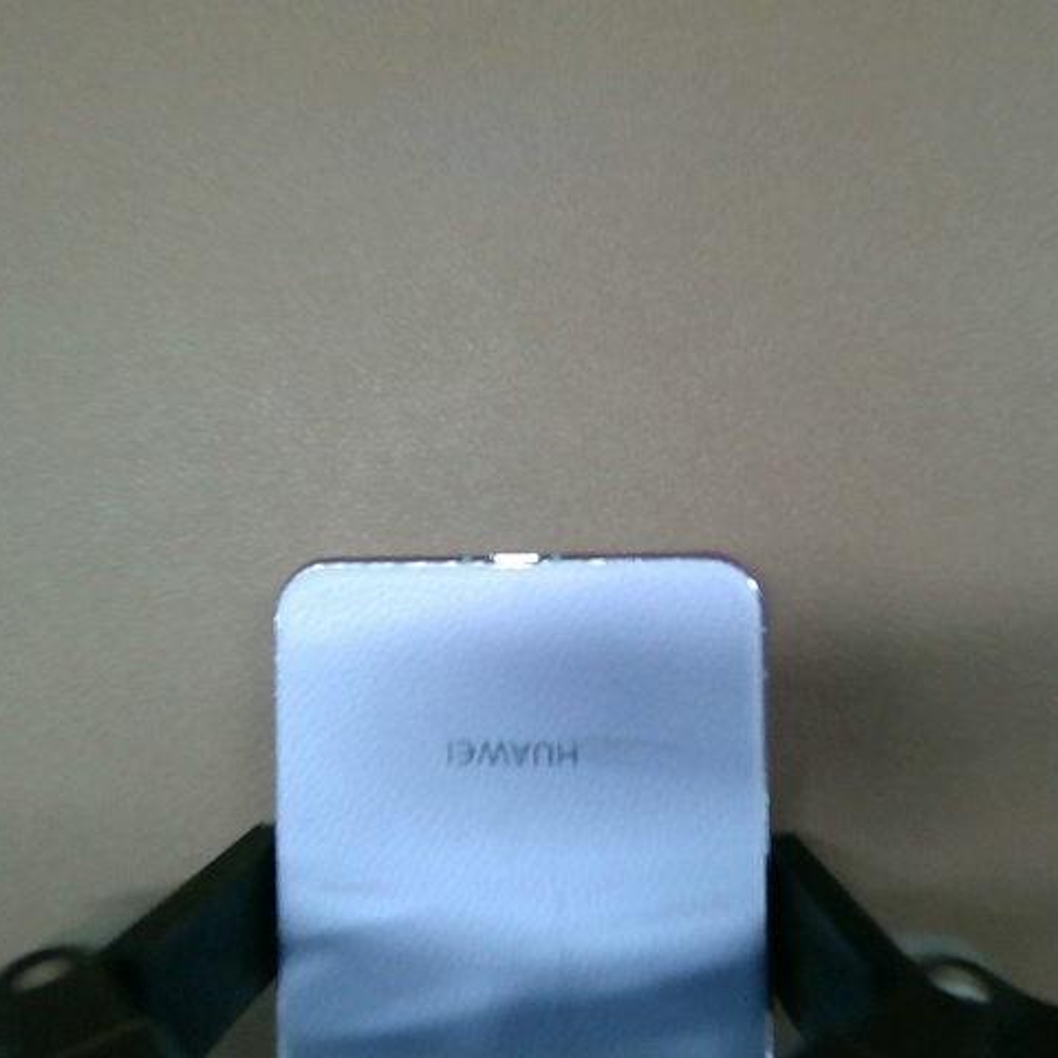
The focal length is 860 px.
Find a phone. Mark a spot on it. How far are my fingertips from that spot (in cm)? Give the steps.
Where the fingertips would meet: at (537, 843), depth ≈ 16.4 cm
Phone: at (523, 794), depth ≈ 13.2 cm
Forward = object depth − fingertip depth = 13.2 − 16.4 = -3.2 cm
Right of the fingertips ≈ 0.0 cm
Down from the fingertips ≈ -1.9 cm
Distance = √(forward² + right² + down²) = √((-3.2)² + 0.0² + (-1.9)²) = 3.7 cm
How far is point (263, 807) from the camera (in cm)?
14.7
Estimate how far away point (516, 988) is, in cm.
13.0
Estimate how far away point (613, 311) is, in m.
0.150
